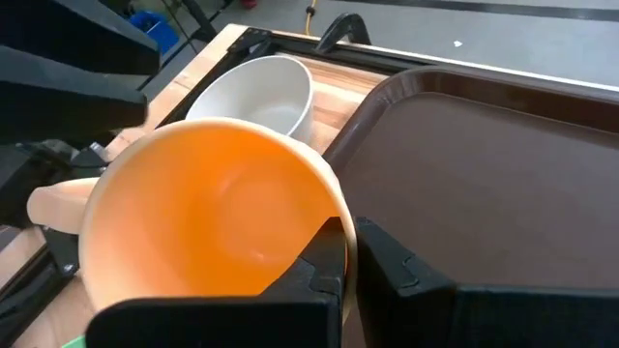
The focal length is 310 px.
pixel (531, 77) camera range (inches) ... 12
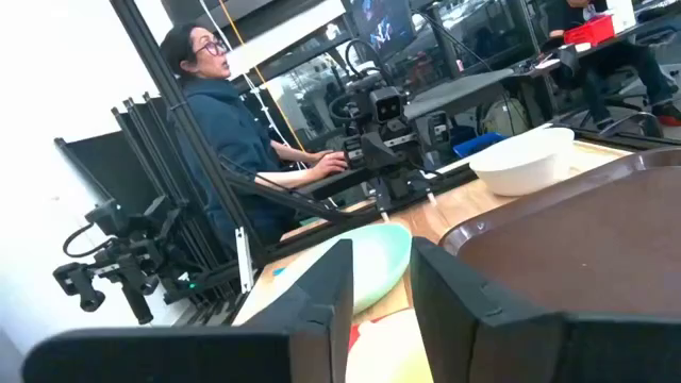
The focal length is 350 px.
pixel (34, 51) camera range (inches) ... 84
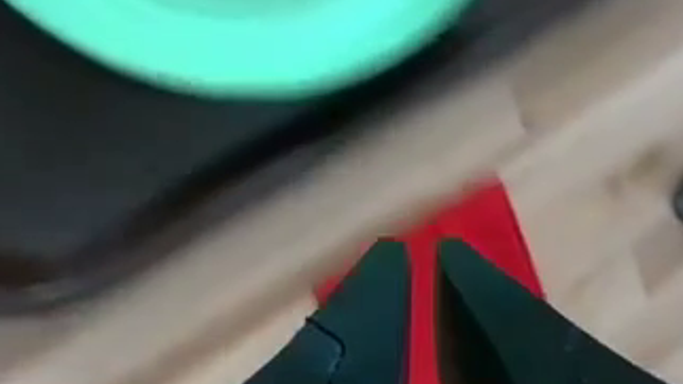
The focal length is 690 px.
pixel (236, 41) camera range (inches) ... 10
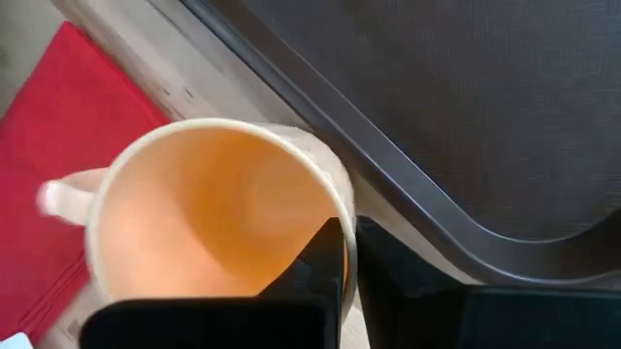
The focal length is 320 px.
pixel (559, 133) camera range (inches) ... 6
